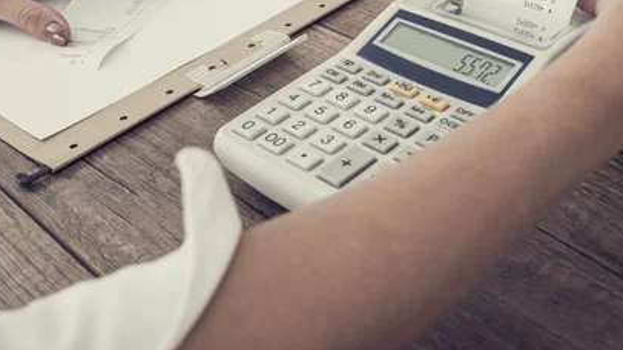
The printing calculator at [381, 95] appears at a camera distance of five hundred ninety-five millimetres.
